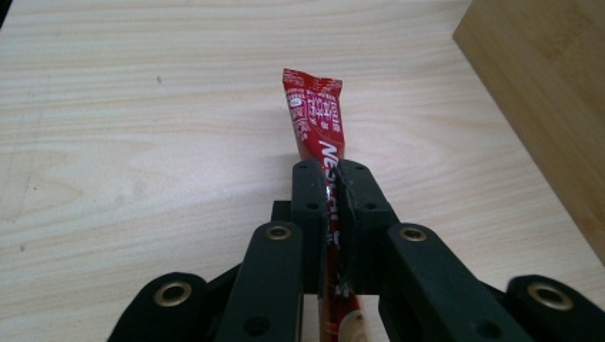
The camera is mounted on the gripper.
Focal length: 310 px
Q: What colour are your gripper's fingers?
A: Black
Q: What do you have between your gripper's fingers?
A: There is a slim red stick-shaped packet between my fingers.
Q: please estimate depth for the sachet located at 314,107
(Unit: centimetres)
A: 10.4
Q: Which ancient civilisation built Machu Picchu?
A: The Inca
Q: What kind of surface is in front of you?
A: A pale wood-grain surface
